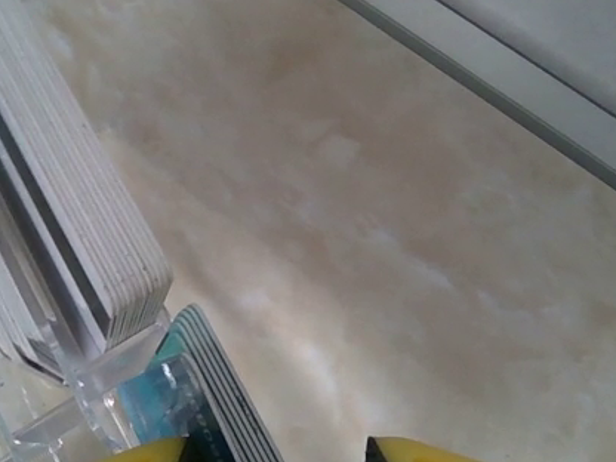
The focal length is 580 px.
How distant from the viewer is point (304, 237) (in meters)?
0.216

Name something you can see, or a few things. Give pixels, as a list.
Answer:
- white cards (30, 196)

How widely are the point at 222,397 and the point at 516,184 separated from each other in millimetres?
167

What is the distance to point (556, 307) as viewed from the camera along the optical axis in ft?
0.692

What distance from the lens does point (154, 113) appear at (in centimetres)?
22.8

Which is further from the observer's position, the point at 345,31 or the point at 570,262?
the point at 345,31

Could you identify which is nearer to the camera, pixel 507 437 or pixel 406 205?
pixel 507 437

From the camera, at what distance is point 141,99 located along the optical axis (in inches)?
9.05

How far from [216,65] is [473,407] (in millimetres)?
161

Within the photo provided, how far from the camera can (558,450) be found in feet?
0.648

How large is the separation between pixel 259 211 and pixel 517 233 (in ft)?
0.314

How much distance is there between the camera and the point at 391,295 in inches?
8.30

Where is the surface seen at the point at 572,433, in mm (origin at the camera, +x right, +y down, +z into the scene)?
(90, 69, 199)

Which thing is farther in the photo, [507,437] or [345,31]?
[345,31]

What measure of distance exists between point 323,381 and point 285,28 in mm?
141

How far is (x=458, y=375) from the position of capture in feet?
0.668

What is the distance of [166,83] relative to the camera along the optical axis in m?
0.232

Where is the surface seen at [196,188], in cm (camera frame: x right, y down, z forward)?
(-4.3, -1.6, 22.0)
